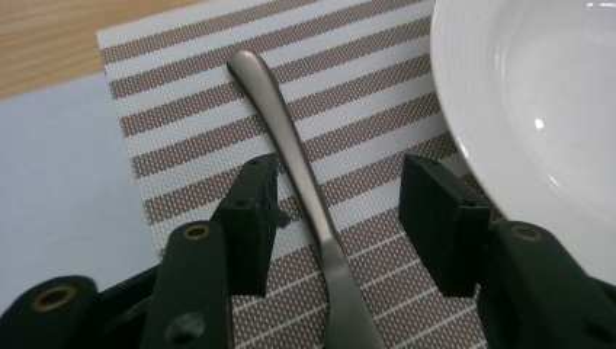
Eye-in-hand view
what is the distance from camera to the point at (217,115) minus the distance to the point at (501,112)
Give it in centimeters. Round it. Answer in JSON.

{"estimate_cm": 2}

Compute the depth of the point at (465,172) in camera coordinates. Give it in centimeters. Round it. Answer in JSON.

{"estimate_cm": 15}

Say the depth of the point at (541,188). Give it in centimeters. Round it. Answer in JSON.

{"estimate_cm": 12}

